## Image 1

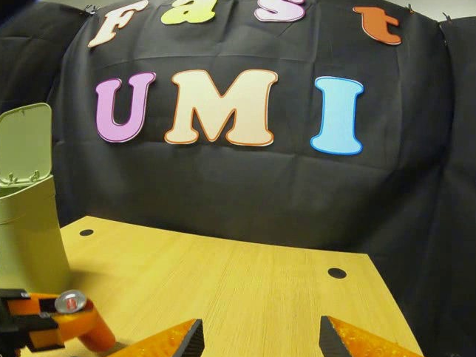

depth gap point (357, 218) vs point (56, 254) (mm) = 294
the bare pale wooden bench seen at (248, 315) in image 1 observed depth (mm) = 366
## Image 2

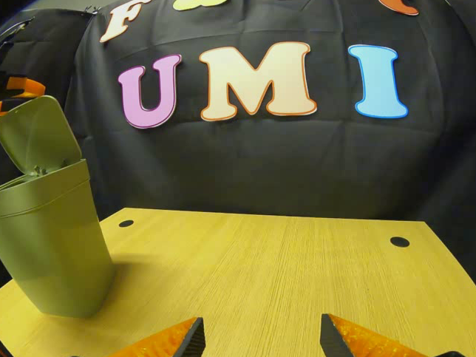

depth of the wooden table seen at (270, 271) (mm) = 410
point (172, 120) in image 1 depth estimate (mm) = 740
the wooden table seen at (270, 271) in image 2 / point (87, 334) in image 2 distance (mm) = 351
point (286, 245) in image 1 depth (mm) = 717
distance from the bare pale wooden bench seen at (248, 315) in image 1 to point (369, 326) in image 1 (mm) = 230
